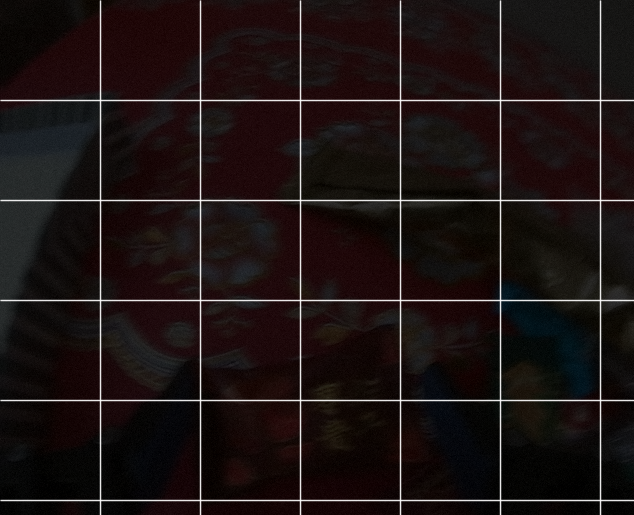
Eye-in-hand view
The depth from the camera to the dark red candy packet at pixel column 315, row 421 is 98 millimeters.
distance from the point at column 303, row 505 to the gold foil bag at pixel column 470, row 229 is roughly 123 millimeters
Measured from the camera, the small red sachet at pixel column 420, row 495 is 101 millimeters away.
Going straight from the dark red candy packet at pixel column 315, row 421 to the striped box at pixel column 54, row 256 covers 115 millimeters.
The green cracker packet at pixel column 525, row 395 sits 106 millimeters from the camera.
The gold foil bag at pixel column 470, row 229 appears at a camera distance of 126 millimeters.
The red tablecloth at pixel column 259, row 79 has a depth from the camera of 206 millimeters.
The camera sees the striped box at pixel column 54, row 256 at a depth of 104 millimeters.
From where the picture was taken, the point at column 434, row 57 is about 263 millimeters away.
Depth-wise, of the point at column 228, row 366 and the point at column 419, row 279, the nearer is the point at column 228, row 366.
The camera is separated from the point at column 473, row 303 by 148 millimeters.
